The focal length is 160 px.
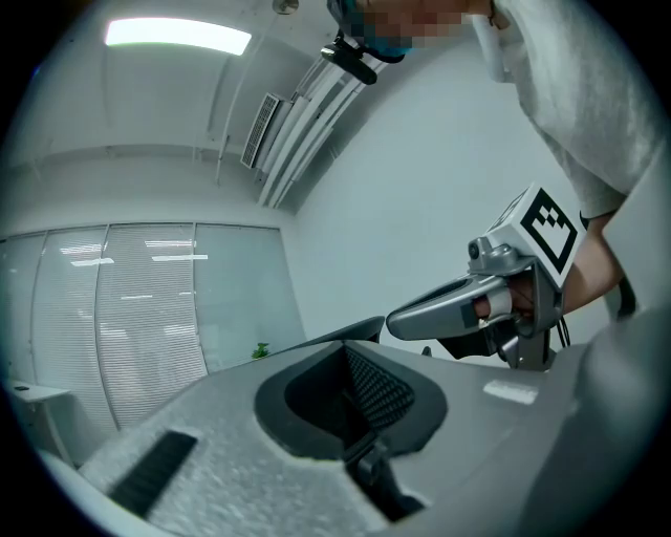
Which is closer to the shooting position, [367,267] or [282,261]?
[367,267]

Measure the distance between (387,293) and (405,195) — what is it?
0.432 meters

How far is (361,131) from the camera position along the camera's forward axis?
0.717 metres

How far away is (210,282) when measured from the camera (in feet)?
2.617

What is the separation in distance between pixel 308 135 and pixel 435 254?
0.830 meters

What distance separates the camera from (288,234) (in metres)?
1.184

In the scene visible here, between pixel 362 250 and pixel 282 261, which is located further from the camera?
pixel 282 261

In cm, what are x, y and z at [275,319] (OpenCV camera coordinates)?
(-41.4, 34.4, 96.5)

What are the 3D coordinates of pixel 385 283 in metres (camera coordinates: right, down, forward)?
(0.212, 0.077, 0.699)

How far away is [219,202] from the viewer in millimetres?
954

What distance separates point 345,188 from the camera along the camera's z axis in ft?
2.787

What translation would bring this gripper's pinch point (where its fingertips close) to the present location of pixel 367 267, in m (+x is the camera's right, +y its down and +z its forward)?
(0.134, -0.048, 0.662)

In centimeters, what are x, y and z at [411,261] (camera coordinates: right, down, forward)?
(29.4, -2.1, 60.5)

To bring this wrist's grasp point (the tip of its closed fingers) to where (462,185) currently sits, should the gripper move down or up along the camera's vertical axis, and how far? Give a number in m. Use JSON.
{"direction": "up", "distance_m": 0.340}

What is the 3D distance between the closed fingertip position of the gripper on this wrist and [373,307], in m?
0.670

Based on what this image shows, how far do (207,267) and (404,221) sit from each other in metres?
1.111

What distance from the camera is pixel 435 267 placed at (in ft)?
1.743

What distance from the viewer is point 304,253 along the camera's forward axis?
1.203 metres

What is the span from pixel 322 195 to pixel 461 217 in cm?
83.4

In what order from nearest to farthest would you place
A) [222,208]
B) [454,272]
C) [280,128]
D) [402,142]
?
[454,272] → [402,142] → [280,128] → [222,208]

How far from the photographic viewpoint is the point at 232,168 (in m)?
1.062

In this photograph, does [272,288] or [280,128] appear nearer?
[280,128]

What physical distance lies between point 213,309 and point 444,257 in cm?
118.1

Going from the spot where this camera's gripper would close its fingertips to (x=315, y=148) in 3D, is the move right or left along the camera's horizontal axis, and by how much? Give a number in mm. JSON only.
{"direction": "left", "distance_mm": 135}

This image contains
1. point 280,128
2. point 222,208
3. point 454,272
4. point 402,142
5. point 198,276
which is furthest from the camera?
point 222,208

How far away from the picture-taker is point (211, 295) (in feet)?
2.574

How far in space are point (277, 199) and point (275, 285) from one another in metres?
0.622
